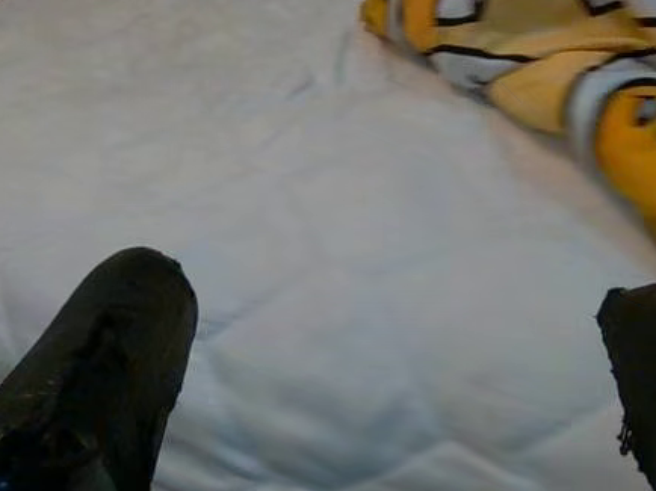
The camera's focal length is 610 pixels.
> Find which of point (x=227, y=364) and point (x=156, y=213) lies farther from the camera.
point (x=156, y=213)
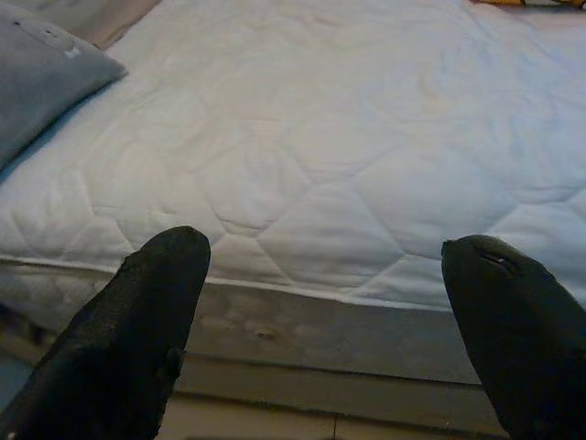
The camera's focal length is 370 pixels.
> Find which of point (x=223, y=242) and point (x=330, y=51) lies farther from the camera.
point (x=330, y=51)
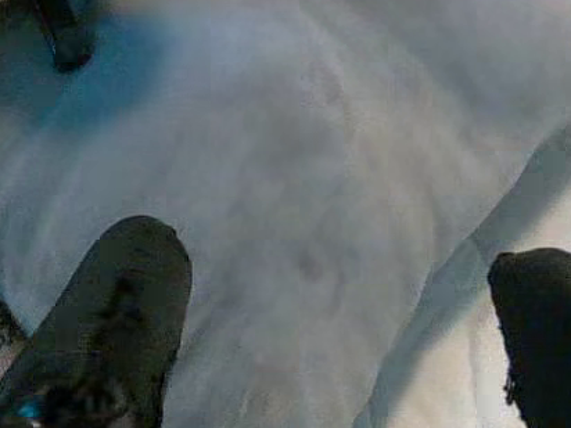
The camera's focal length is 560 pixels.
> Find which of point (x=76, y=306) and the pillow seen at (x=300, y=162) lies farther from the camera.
the pillow seen at (x=300, y=162)
